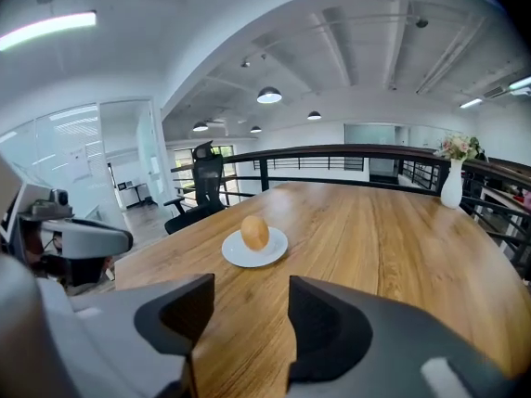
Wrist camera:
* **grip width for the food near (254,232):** 5.9cm.
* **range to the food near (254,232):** 28.1cm.
